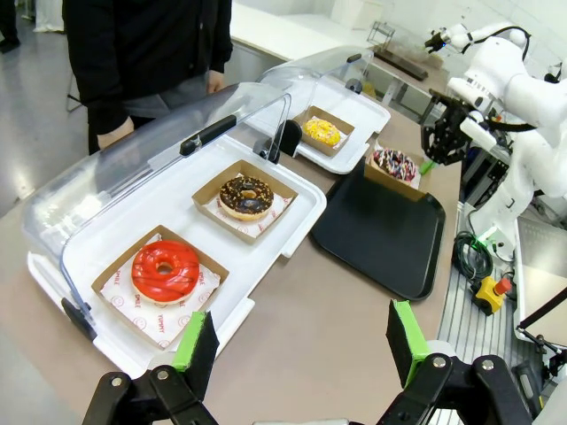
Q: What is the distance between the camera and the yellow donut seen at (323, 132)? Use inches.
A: I'd say 29.4 inches.
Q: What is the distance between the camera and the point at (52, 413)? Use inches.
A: I'd say 10.4 inches.
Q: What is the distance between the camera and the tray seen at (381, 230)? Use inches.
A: I'd say 24.7 inches.
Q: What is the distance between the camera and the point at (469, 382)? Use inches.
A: I'd say 3.3 inches.
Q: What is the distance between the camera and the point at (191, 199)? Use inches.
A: I'd say 20.1 inches.
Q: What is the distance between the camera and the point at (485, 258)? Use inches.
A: I'd say 34.0 inches.
